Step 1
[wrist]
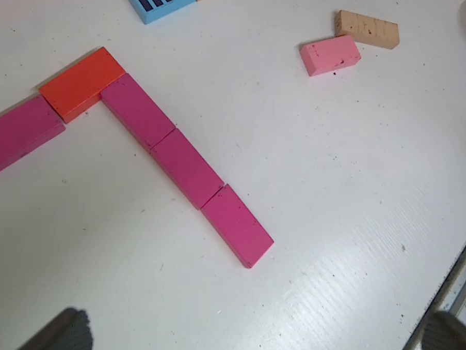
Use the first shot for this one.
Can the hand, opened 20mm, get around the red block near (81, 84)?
no
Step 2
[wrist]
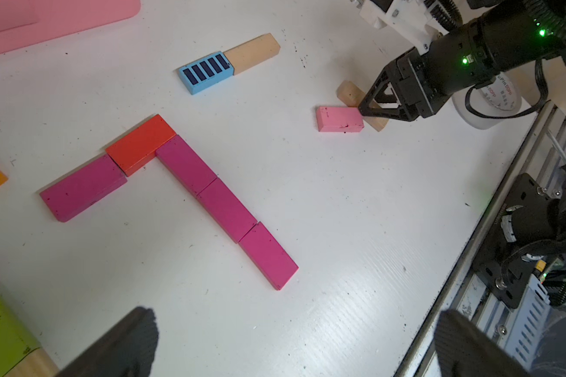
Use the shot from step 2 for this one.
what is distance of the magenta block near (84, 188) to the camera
258mm
